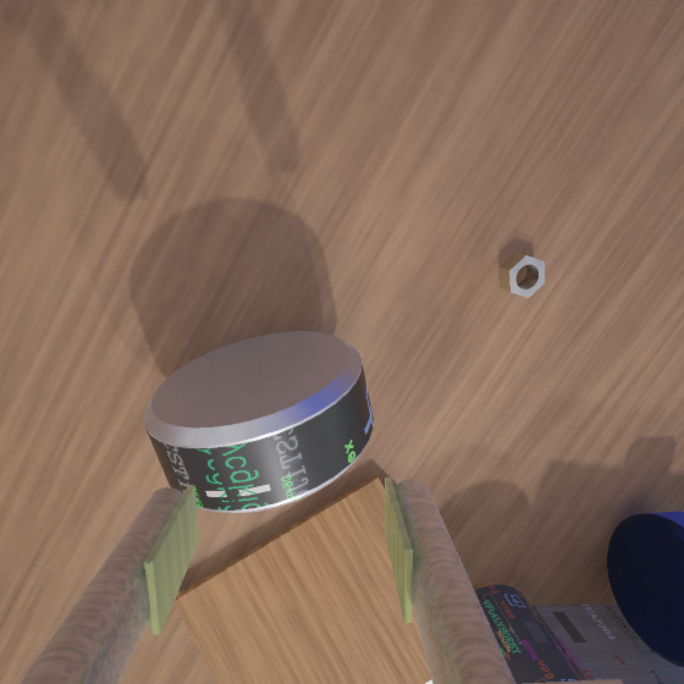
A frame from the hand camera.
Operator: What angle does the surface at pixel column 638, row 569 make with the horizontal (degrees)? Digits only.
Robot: 90
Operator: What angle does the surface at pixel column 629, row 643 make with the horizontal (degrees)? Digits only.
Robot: 90
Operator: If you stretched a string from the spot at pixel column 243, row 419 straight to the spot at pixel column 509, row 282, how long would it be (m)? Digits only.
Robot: 0.152
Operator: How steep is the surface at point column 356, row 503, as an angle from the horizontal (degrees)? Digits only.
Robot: 30
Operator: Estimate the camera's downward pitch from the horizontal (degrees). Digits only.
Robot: 66
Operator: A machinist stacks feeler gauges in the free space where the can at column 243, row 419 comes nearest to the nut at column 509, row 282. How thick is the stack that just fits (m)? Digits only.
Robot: 0.092
